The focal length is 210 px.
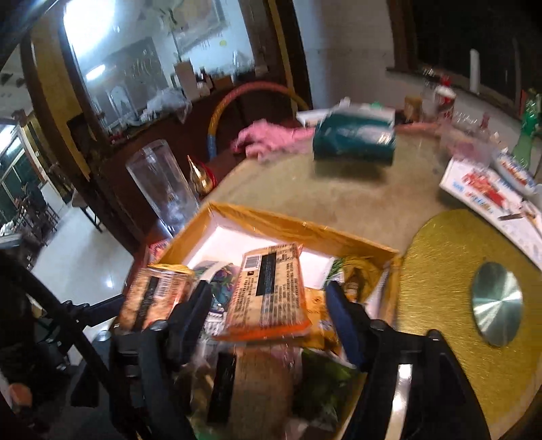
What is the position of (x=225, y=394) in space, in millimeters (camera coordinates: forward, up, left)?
(107, -113, 29)

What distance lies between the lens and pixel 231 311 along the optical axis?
141mm

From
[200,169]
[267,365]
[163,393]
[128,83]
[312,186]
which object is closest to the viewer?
[163,393]

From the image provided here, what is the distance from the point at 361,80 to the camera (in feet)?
3.734

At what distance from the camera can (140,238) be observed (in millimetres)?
1074

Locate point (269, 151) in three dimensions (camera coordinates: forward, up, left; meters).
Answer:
(0.441, 0.172, -0.001)

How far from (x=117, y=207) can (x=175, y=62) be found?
858 mm

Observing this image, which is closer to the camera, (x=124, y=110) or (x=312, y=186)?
(x=312, y=186)

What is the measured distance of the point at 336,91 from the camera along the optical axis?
4.431 ft

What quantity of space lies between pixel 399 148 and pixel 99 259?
2.207 meters

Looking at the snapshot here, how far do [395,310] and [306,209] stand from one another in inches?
7.77

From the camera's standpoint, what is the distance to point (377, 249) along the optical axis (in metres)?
0.168

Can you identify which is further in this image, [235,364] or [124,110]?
[124,110]

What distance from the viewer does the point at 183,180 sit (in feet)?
1.048

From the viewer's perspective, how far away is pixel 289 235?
0.222m

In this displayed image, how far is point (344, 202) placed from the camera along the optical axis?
1.022ft

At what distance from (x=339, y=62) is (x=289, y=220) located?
5.405 ft

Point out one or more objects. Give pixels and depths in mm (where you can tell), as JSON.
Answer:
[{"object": "orange-edged cracker pack", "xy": [268, 291], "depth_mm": 151}, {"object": "glass", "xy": [163, 190]}]
